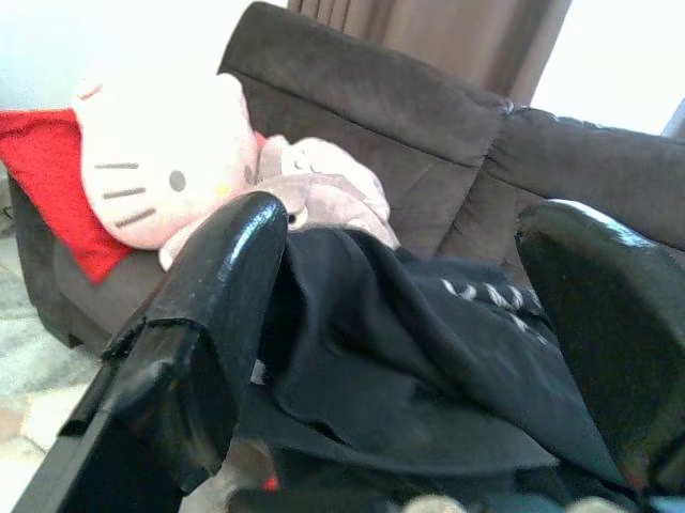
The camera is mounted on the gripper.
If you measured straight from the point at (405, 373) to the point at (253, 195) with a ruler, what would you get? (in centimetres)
about 9.1 centimetres
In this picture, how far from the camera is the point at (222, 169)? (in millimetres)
about 902 millimetres
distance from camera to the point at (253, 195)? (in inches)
about 3.7 inches
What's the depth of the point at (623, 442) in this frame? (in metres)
about 0.071 metres
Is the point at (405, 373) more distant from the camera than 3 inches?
yep
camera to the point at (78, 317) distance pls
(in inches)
about 39.3 inches
